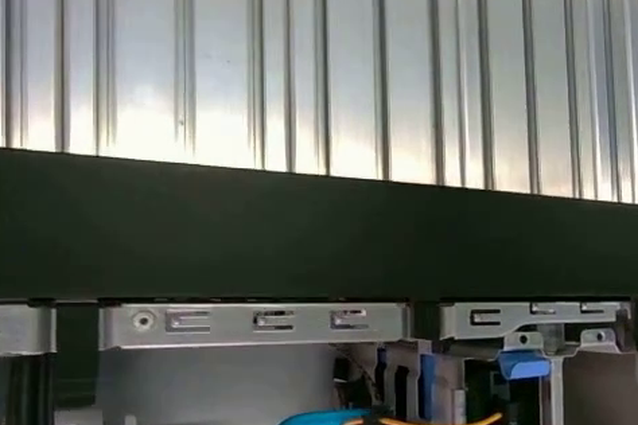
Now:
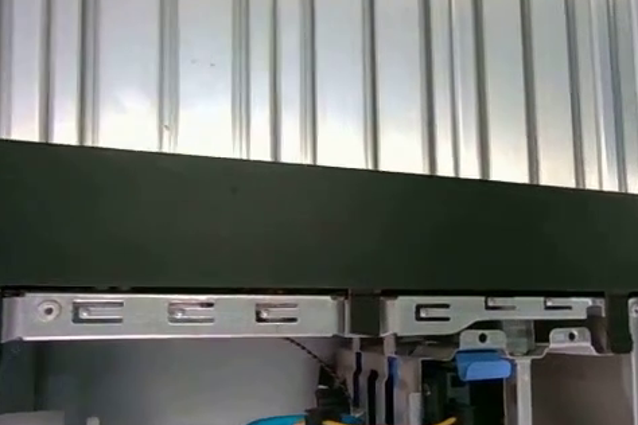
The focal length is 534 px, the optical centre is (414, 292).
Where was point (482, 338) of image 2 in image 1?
[523, 339]
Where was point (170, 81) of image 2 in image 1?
[186, 77]
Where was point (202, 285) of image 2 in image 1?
[285, 295]
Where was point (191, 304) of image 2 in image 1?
[272, 312]
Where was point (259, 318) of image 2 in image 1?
[333, 324]
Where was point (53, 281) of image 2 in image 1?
[149, 293]
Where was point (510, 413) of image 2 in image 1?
[543, 408]
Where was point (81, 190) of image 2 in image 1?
[173, 205]
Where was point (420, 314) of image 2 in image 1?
[474, 318]
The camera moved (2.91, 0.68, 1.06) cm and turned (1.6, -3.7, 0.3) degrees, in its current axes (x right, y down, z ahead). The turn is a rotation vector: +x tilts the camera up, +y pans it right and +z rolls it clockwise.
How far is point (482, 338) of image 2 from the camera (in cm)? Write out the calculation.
Same point in image 1: (523, 339)
Lens distortion: small
With the camera's turn undone = (523, 339) rotated by (-1.6, 3.7, -0.3) degrees = (560, 354)
Shift in x = 560 - 482 = 78 px
Pixels from centre = 560 - 414 = 146 px
Depth = (focal length * move right - pixels from centre * move ahead) / shift = (534 * 2.91 - 146 * 1.06) / 78 = (1553.94 - 154.76) / 78 = 1399.18 / 78 = 17.9 cm
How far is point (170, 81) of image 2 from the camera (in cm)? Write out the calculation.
Same point in image 1: (186, 77)
Lens distortion: small
With the camera's turn undone = (186, 77) rotated by (-1.6, 3.7, -0.3) degrees = (227, 100)
Shift in x = 227 - 170 = 57 px
Pixels from centre = 227 - 414 = -187 px
Depth = (focal length * move right - pixels from centre * move ahead) / shift = (534 * 2.91 - (-187) * 1.06) / 57 = (1553.94 - (-198.22)) / 57 = 1752.16 / 57 = 30.7 cm
